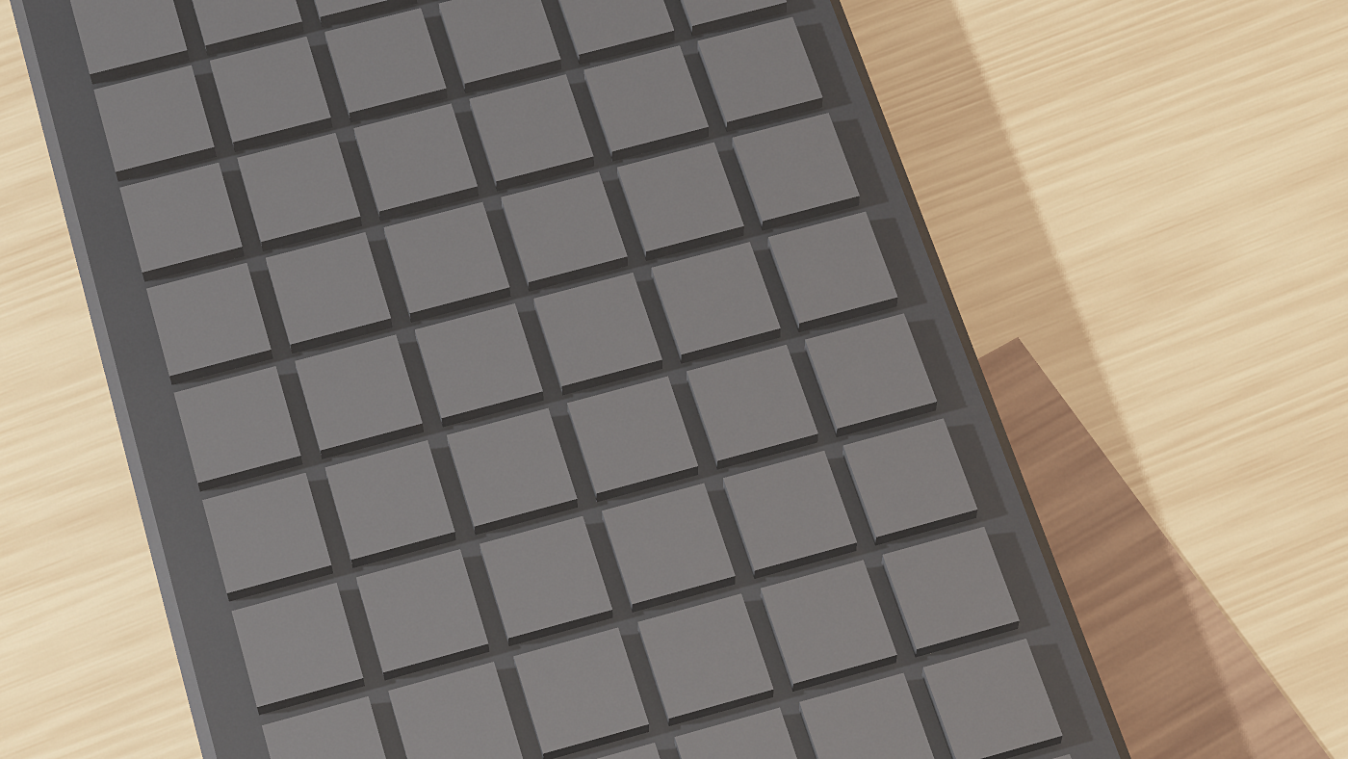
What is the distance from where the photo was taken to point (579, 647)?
1.727 feet

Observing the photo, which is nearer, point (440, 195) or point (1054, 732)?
point (1054, 732)

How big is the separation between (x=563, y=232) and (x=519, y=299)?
0.041 ft

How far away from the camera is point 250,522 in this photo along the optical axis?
53.6cm

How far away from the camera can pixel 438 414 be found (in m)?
0.548

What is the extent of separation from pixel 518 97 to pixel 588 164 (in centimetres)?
1.6

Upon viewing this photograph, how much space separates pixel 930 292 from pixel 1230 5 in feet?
0.275

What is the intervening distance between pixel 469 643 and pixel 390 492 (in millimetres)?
28

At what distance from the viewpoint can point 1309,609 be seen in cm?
54.8

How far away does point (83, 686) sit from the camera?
21.37 inches

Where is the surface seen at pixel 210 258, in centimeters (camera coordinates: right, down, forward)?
(-7.2, -1.9, 55.9)

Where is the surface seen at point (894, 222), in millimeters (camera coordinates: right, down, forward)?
(35, -25, 563)

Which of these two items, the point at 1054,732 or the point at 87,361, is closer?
the point at 1054,732

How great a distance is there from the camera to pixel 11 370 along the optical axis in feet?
1.864

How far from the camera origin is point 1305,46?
1.955 ft

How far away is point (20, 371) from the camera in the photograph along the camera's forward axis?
1.864 ft

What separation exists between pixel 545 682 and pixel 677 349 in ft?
0.195

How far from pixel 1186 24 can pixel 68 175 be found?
0.186 m

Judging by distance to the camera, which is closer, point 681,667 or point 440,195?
point 681,667

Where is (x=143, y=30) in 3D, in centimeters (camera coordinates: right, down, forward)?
(-8.5, -5.6, 57.7)

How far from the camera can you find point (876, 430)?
54.6 cm
